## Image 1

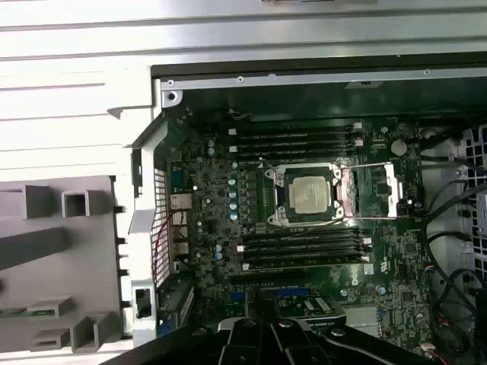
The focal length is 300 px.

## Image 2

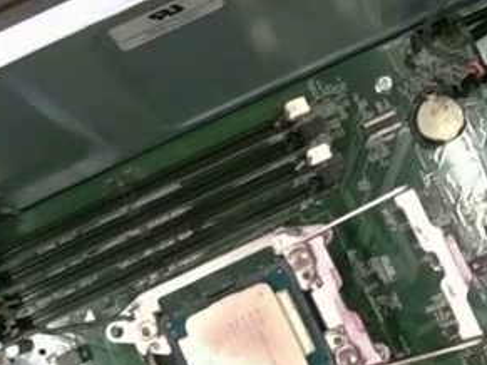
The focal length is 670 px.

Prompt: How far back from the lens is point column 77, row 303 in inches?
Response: approx. 11.1 inches

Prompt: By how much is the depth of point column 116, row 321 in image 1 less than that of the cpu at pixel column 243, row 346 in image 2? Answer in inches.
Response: 4.2 inches

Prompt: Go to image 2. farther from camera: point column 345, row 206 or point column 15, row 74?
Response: point column 345, row 206

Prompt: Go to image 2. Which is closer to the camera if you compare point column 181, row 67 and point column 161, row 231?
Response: point column 181, row 67

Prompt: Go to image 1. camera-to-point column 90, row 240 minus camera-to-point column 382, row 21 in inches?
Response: approx. -1.1 inches

